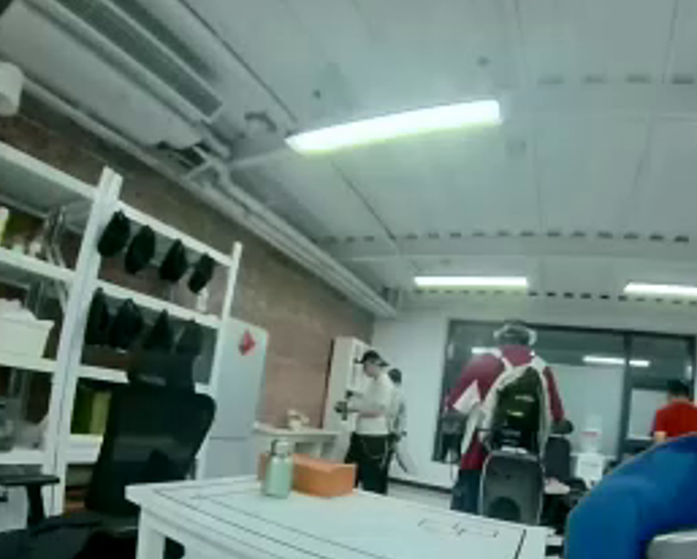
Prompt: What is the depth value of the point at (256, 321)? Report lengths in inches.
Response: 154.5 in

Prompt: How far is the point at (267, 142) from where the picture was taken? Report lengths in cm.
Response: 301.1 cm

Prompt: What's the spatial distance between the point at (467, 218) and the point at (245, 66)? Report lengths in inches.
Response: 94.5 in

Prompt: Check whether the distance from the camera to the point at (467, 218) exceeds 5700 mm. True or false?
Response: false

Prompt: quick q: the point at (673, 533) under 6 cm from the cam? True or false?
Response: false

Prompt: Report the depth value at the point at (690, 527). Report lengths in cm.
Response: 14.7 cm

